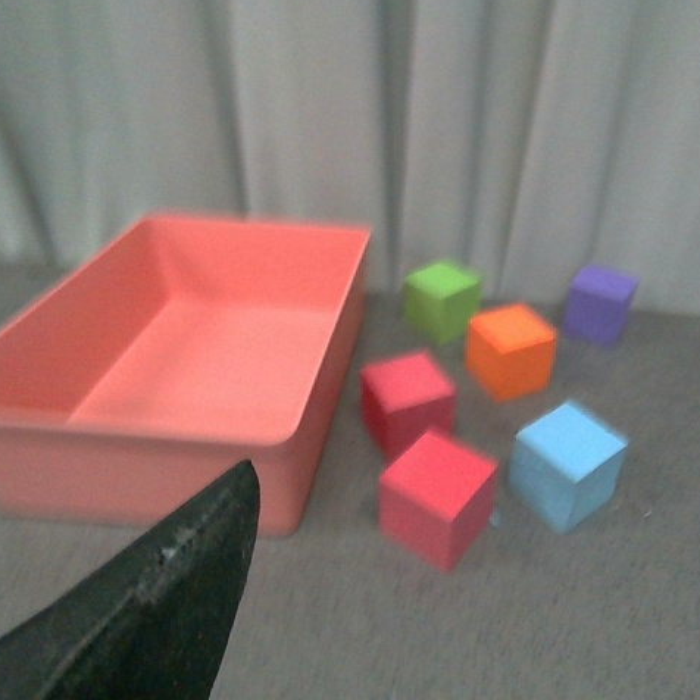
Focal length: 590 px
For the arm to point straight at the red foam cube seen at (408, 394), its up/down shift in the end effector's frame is 0.19 metres down.
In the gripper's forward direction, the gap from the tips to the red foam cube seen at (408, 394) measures 0.30 metres.
